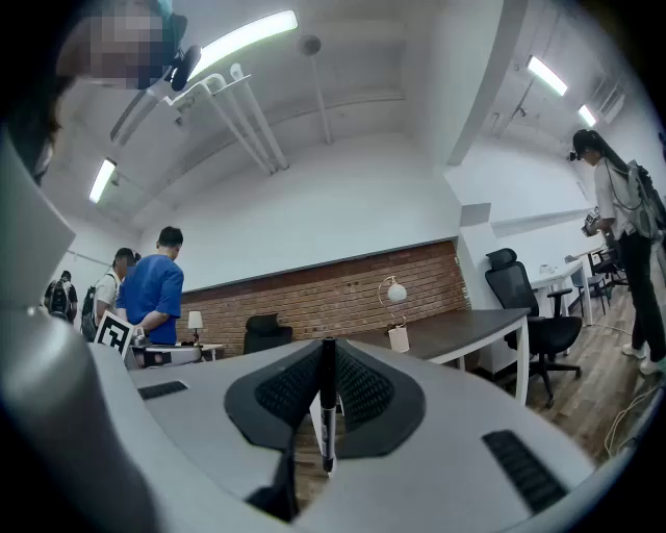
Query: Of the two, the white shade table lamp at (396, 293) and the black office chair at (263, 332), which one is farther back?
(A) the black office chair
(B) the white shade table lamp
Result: (A)
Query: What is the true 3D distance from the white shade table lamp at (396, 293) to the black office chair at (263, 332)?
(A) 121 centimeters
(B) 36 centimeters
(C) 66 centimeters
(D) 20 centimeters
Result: (A)
